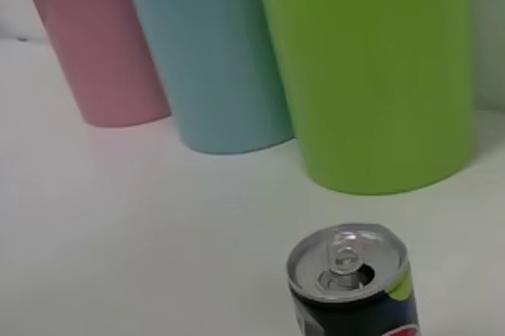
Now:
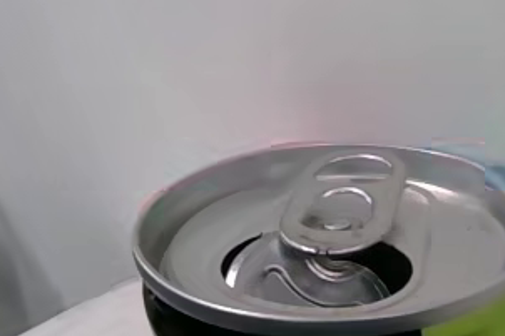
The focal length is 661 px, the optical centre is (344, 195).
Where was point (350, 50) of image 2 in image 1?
out of view
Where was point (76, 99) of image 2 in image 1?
out of view
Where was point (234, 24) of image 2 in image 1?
out of view
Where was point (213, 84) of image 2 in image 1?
out of view
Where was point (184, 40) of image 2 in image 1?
out of view
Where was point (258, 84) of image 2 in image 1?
out of view
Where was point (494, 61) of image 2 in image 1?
out of view
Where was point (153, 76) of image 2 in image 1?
out of view
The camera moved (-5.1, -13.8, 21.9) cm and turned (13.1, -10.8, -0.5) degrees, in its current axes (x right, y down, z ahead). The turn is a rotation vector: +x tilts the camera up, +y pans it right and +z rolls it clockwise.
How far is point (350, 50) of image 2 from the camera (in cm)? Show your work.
Match in image 1: out of view, so can't triangulate
Depth: about 50.9 cm
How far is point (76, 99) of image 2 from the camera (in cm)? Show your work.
Match in image 1: out of view, so can't triangulate
Depth: about 91.8 cm
